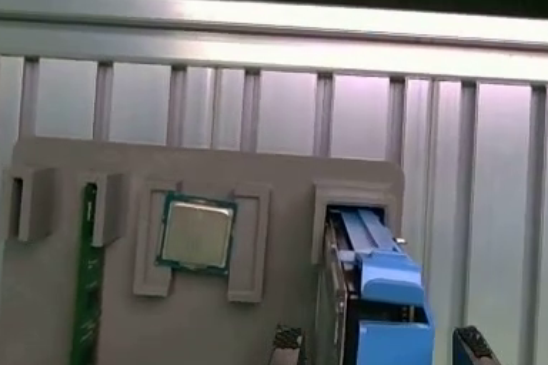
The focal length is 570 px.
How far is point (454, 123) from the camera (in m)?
0.313
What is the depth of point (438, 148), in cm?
31.2
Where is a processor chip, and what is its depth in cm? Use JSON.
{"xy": [196, 241], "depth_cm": 28.6}
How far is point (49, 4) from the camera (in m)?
0.302
